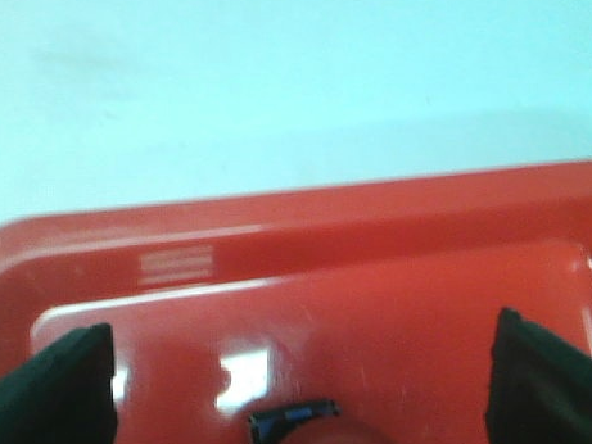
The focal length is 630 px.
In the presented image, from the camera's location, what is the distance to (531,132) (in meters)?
0.268

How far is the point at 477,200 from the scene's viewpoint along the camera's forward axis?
22.6cm

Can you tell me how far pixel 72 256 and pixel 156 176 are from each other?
0.167 feet

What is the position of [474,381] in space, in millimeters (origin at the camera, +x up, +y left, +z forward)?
(-61, -68, 240)

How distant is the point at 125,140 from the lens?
240 mm

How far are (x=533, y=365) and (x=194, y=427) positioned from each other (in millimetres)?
155

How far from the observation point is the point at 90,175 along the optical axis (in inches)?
9.26

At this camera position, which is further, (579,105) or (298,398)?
(579,105)

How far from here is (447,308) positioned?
0.806ft

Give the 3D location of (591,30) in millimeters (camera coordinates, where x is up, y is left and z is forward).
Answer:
(87, -134, 285)

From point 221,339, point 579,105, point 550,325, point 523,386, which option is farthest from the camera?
point 579,105

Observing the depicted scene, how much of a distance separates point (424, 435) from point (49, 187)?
0.165 m

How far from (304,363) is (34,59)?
153mm

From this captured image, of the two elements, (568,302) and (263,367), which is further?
(568,302)

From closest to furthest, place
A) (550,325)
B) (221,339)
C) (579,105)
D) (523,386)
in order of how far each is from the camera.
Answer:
(523,386)
(221,339)
(550,325)
(579,105)

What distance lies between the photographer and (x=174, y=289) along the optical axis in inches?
8.94

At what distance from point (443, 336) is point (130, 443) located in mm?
120

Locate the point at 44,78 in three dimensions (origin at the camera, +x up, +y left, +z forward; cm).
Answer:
(5.4, 9.5, 24.0)

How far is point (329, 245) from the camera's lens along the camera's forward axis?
0.740ft

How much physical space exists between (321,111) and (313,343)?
0.306 ft

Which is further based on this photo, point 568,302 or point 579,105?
point 579,105

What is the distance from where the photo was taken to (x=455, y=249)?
0.247 metres

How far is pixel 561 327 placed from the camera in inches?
9.90
